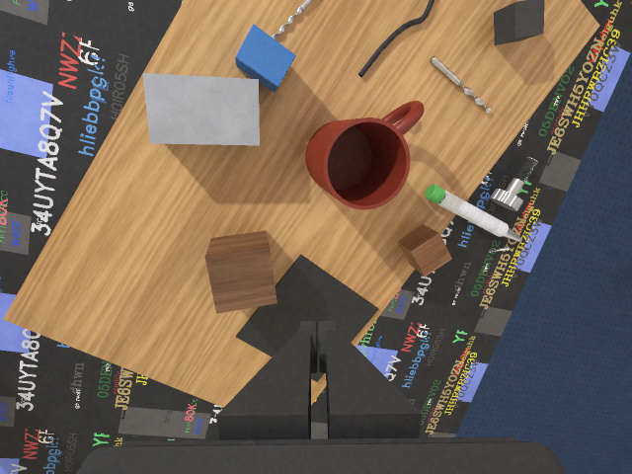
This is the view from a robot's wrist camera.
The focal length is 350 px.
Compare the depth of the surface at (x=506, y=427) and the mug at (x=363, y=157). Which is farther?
the surface at (x=506, y=427)
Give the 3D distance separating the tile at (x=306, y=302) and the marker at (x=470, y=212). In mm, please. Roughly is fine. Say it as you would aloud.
one hundred ninety millimetres
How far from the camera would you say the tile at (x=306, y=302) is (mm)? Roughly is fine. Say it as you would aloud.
three hundred sixty-one millimetres
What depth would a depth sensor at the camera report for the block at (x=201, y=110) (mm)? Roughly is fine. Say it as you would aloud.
two hundred fifty-eight millimetres
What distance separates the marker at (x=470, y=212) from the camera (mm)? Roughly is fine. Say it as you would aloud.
three hundred fifty-one millimetres
